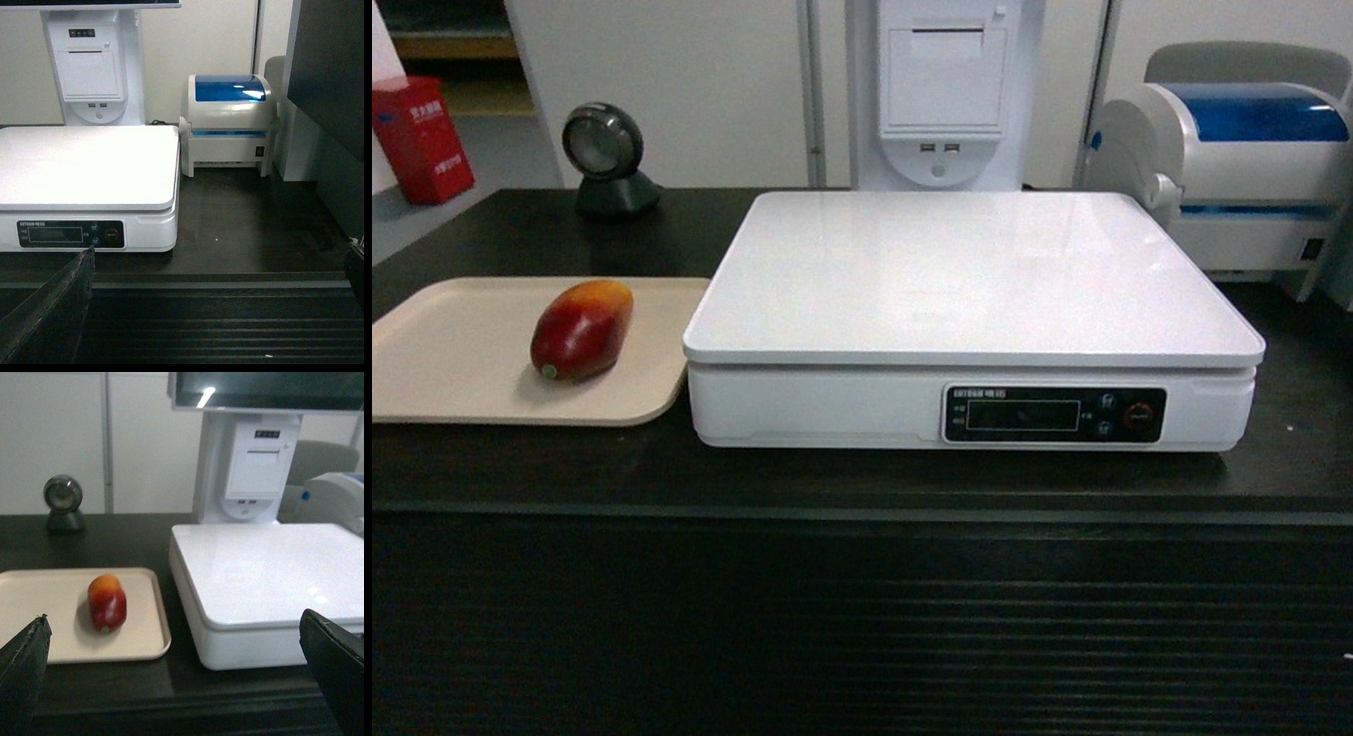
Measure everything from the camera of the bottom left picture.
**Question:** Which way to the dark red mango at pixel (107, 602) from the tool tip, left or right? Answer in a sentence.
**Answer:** The dark red mango at pixel (107, 602) lies to the gripper's left.

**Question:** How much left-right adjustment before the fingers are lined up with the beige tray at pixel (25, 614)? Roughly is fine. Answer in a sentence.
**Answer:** To be in line with the beige tray at pixel (25, 614), the fingertips should slide 20 centimeters left.

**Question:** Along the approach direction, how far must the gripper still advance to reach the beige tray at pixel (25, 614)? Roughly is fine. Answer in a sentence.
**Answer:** Ignoring sideways offset, the beige tray at pixel (25, 614) is ahead of the fingertips along the tool axis by 30 centimeters.

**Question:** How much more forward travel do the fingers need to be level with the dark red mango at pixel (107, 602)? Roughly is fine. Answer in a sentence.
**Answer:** The dark red mango at pixel (107, 602) lies ahead of the gripper tips, along the gripper axis, by 27 centimeters.

